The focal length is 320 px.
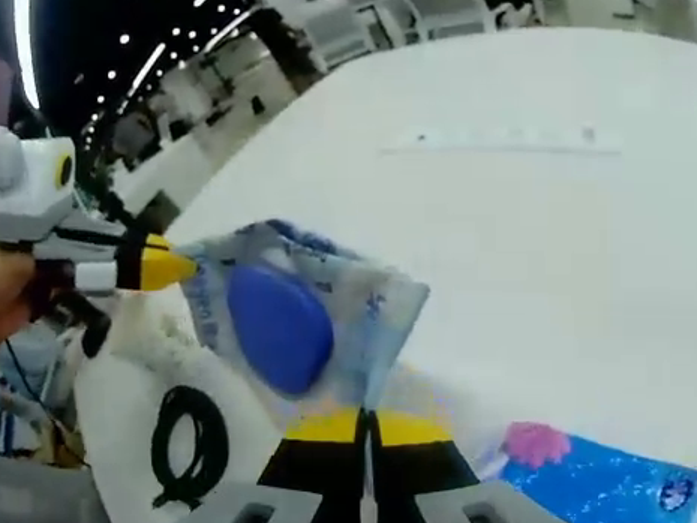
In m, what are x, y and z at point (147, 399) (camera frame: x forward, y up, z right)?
(0.288, -0.156, -0.234)

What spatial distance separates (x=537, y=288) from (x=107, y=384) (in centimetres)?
55.3

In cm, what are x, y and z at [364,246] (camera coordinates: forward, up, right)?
(28.0, 1.3, 1.4)

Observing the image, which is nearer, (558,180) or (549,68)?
(558,180)

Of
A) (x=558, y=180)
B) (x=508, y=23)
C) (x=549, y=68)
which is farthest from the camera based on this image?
(x=508, y=23)

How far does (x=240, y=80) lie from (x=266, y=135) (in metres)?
4.741

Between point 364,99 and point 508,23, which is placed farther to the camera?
point 508,23

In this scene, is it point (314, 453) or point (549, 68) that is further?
point (549, 68)

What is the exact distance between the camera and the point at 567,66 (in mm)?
345

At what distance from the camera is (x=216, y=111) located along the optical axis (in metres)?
4.590

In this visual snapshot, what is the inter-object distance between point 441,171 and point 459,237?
9.7 centimetres

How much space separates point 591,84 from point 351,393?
1.555 feet

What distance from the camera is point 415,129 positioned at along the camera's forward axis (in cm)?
38.4

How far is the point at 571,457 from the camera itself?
0.101m

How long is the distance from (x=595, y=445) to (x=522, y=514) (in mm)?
107

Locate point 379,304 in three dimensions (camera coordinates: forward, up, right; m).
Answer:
(0.121, -0.017, 0.012)

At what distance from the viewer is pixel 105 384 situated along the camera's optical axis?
360 millimetres

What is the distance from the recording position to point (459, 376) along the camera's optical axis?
168 mm

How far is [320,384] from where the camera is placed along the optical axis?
0.493 feet

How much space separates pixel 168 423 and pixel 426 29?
2.040m

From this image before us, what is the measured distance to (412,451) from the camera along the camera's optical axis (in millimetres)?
77

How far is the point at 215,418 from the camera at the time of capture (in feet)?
0.713

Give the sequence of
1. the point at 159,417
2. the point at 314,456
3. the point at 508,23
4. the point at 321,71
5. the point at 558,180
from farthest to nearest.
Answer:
the point at 321,71, the point at 508,23, the point at 159,417, the point at 558,180, the point at 314,456
